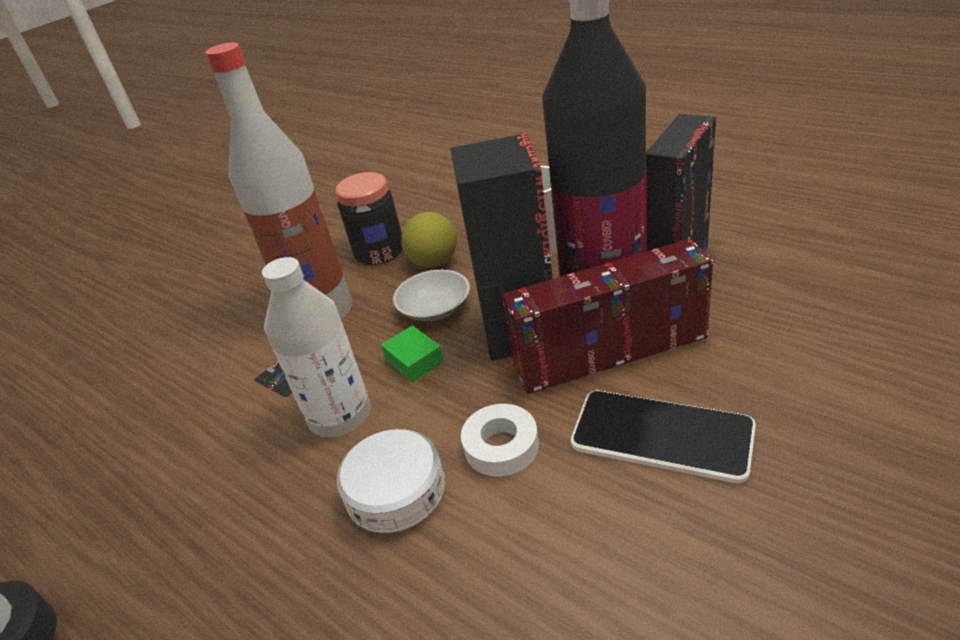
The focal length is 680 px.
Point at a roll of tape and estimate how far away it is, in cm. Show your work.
Position in the image: (503, 454)
Opposite edges: (464, 449), (536, 431)
Apparent span = √((536 − 464)² + (449 − 431)²) = 74 px
Physical span ≈ 6.3 cm
Distance from the camera = focal length × physical span ÷ apparent span = 680 × 6.3 ÷ 74 = 57.9 cm
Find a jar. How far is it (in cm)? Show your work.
Position in the image: (369, 218)
Opposite edges: (357, 174), (382, 263)
Apparent span = √((382 − 357)² + (263 − 174)²) = 92 px
Physical span ≈ 11.1 cm
Distance from the camera = focal length × physical span ÷ apparent span = 680 × 11.1 ÷ 92 = 82.0 cm
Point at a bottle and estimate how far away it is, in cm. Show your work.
Position in the image: (313, 352)
Opposite edges: (278, 361), (344, 331)
Apparent span = √((344 − 278)² + (361 − 331)²) = 72 px
Physical span ≈ 6.1 cm
Distance from the camera = focal length × physical span ÷ apparent span = 680 × 6.1 ÷ 72 = 57.6 cm
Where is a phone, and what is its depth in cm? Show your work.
Position in the image: (666, 435)
Opposite edges: (579, 416), (751, 451)
Apparent span = √((751 − 579)² + (451 − 416)²) = 176 px
Physical span ≈ 14.1 cm
Distance from the camera = focal length × physical span ÷ apparent span = 680 × 14.1 ÷ 176 = 54.5 cm
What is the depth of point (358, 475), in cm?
55.0
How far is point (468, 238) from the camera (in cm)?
59.6
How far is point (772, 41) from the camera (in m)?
1.245
